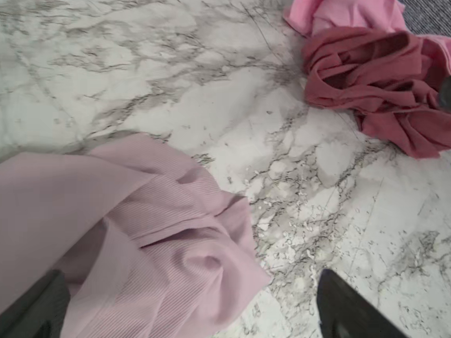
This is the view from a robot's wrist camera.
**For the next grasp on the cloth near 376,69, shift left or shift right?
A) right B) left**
A

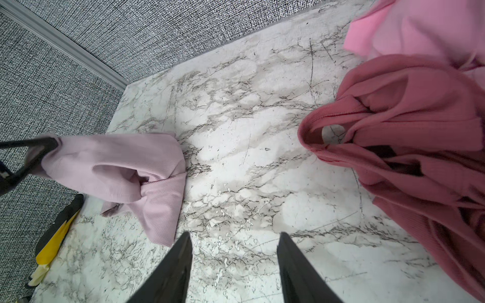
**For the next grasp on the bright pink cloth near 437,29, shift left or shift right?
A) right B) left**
A

